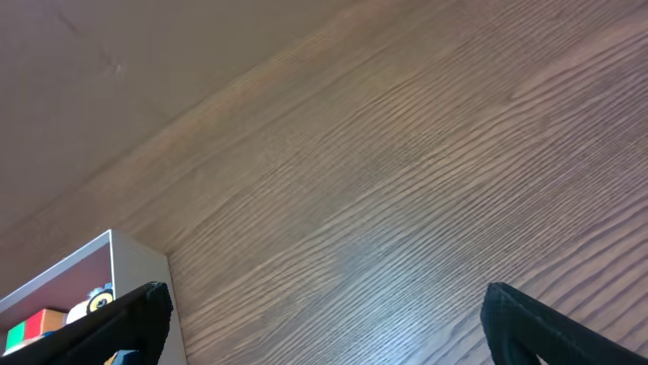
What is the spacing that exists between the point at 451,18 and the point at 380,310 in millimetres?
434

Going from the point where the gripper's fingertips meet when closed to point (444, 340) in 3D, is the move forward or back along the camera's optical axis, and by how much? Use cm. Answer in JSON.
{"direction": "forward", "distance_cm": 18.6}

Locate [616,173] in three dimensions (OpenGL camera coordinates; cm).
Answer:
(27.5, 0.7, -30.3)

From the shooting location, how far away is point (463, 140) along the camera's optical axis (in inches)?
14.84

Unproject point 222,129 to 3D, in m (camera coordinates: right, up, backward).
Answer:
(-0.164, 0.086, -0.547)

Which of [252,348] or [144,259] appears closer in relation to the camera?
[252,348]

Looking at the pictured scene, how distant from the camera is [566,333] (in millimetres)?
63

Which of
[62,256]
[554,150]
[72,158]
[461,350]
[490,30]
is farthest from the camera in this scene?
[72,158]

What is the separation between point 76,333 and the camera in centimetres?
6.6

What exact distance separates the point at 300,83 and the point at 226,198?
8.71 inches

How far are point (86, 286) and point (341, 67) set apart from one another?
46.6 centimetres

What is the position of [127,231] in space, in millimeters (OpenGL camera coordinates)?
(-294, -76, -495)

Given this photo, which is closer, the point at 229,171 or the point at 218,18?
the point at 229,171

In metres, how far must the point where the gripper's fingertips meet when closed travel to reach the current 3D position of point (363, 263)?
0.257

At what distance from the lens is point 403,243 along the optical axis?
338mm

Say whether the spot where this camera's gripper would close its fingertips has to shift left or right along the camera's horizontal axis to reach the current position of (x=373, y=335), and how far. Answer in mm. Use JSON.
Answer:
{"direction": "right", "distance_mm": 48}

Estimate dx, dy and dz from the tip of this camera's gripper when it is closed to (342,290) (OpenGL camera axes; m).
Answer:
(0.022, -0.077, -0.241)

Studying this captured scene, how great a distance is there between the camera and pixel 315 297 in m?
0.341

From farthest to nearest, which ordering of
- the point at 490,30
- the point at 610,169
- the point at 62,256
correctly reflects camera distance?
1. the point at 62,256
2. the point at 490,30
3. the point at 610,169

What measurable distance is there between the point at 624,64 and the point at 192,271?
55.3cm

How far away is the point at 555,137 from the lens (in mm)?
341

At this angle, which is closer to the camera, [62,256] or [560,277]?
[560,277]

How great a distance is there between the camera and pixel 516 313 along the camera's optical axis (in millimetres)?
76

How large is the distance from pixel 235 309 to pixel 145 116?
0.406m

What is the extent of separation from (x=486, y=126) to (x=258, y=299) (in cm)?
32.4

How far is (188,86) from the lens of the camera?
587mm

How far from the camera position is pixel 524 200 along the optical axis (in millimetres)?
319
